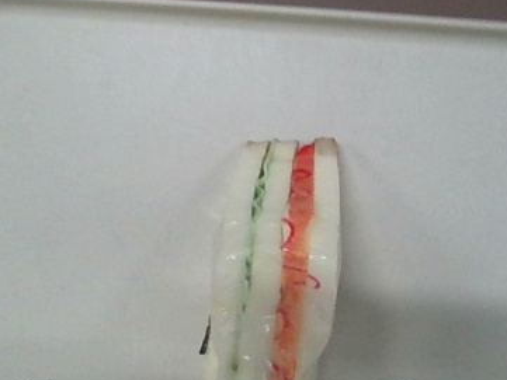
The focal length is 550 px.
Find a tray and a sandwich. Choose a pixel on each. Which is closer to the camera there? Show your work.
Tray: at (62, 153), depth ≈ 28.8 cm
Sandwich: at (273, 278), depth ≈ 21.3 cm
Comparison: 21.3 < 28.8
Closer to the camera: sandwich
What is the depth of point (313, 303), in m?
0.215
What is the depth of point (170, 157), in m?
0.283
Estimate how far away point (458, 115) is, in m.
0.268
